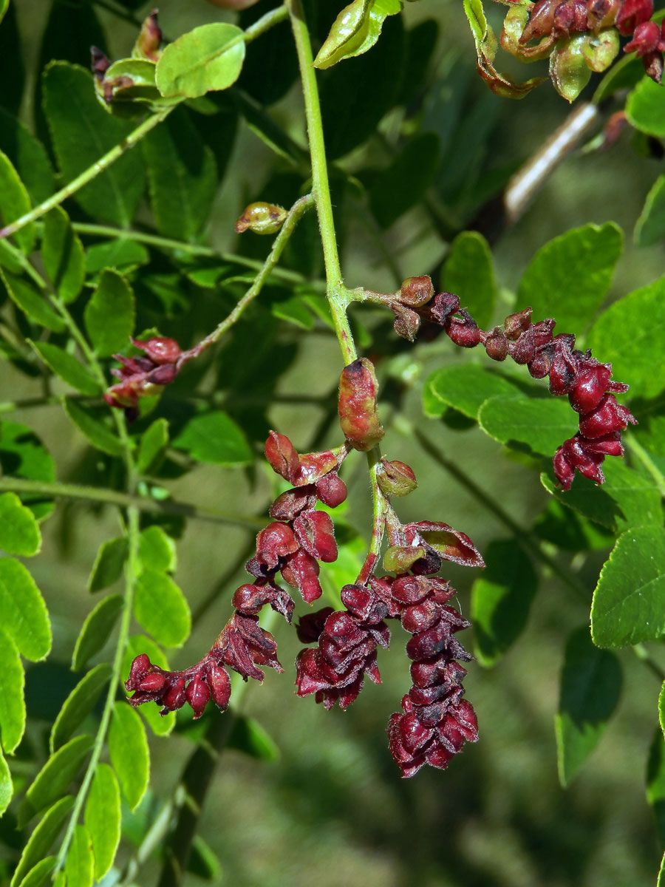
If I set the green leaflet at (91, 145) beside the deformed leaf bud at (359, 405), which one is bigger? Answer: The green leaflet.
What's the depth to the deformed leaf bud at (359, 405), in m? A rough figure will do. Answer: Roughly 0.19 metres.
which of the green leaflet at (91, 145) and the green stem at (263, 270) does the camera see from farther away Answer: The green leaflet.
How long would the green stem at (263, 270) be if I held it up to a ruler, in m? A rough figure will do. Answer: Roughly 0.03 metres.
